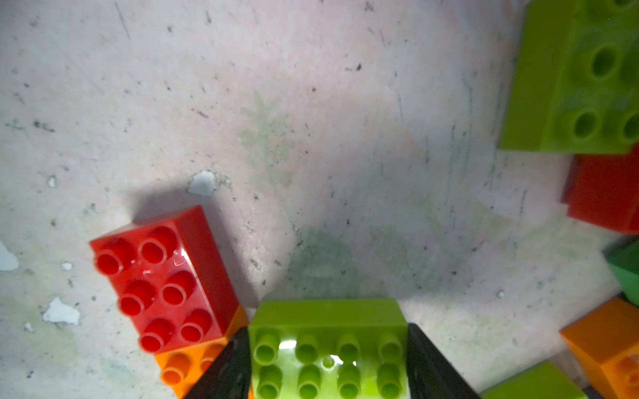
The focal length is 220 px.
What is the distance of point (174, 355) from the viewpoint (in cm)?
8.9

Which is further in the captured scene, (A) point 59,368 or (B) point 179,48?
(A) point 59,368

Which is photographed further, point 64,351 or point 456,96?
point 64,351

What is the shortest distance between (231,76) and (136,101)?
1.50 inches

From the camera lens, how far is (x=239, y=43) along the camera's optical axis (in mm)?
82

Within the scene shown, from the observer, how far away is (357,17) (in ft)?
0.266

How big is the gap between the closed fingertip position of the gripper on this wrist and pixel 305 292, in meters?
0.019

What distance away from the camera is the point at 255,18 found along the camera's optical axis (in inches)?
3.17

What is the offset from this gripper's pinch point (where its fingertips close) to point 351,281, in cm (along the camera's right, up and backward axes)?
(1.3, 1.7, -1.2)

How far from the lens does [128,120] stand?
0.088m

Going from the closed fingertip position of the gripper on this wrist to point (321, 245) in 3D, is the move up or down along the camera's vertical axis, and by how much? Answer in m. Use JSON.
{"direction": "up", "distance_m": 0.034}

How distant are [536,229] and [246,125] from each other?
13.5cm

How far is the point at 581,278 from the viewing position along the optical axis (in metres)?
0.110

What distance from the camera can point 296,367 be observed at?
8.4cm

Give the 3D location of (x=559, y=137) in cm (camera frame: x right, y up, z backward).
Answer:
(7.9, 2.1, -7.5)

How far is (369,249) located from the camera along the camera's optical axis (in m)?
0.103

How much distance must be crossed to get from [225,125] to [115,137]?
0.044 meters

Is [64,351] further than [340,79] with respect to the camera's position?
Yes

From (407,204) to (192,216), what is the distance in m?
0.089

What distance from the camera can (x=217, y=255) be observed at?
98 mm

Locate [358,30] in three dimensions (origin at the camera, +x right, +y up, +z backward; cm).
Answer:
(1.3, 6.0, -8.2)

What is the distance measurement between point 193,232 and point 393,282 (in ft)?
0.293

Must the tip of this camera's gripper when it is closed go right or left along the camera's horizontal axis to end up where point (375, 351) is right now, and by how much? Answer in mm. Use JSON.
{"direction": "right", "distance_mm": 19}

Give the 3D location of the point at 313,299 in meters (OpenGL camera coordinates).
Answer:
(-0.004, -0.042, -0.108)

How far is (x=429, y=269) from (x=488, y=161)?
51 millimetres
